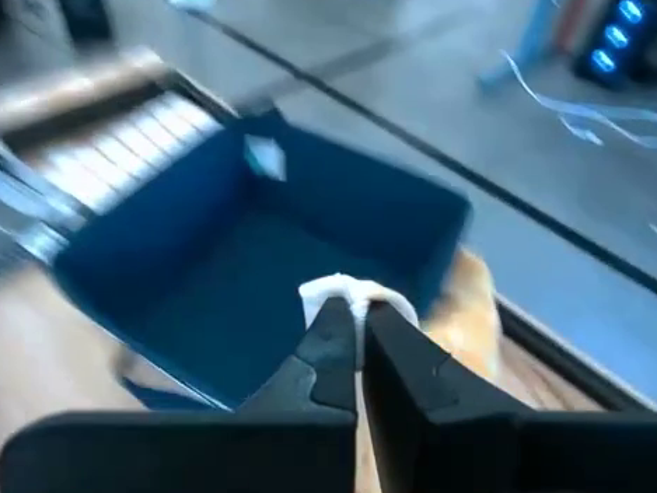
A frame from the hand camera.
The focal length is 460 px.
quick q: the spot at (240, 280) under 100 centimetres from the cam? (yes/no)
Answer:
Yes.
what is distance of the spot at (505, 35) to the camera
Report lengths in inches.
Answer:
116.1 inches.
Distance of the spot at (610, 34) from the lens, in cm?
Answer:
229.3 centimetres.
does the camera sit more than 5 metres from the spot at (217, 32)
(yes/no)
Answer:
No.
